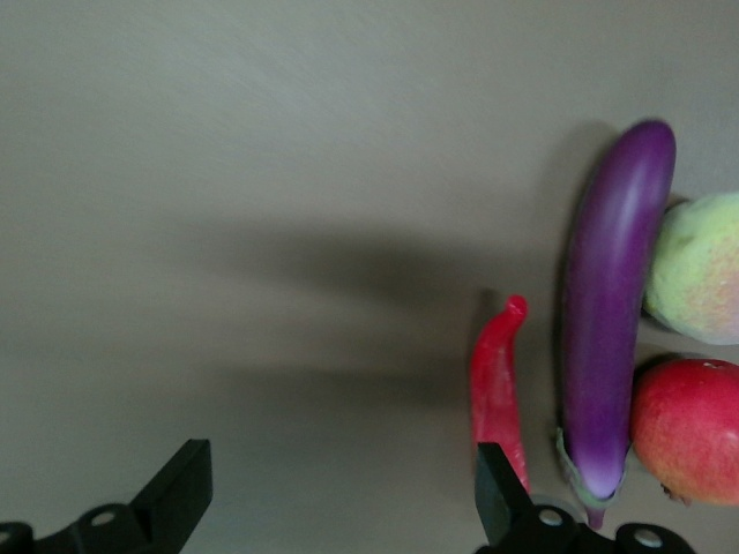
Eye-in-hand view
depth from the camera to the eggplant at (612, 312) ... 23 cm
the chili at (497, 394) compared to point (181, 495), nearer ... point (181, 495)
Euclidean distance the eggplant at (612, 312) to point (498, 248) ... 7 cm
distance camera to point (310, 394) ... 27 cm
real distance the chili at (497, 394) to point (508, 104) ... 16 cm
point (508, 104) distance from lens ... 23 cm
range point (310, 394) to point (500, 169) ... 17 cm
